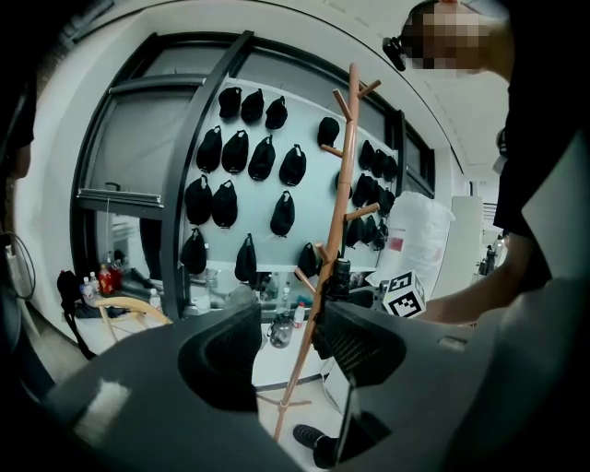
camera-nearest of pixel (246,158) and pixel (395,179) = pixel (246,158)
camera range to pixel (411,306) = 19.0 cm
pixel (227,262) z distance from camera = 79.7 cm
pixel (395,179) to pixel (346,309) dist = 153.5 cm
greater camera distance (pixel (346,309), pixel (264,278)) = pixel (264,278)
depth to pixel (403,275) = 24.2 cm
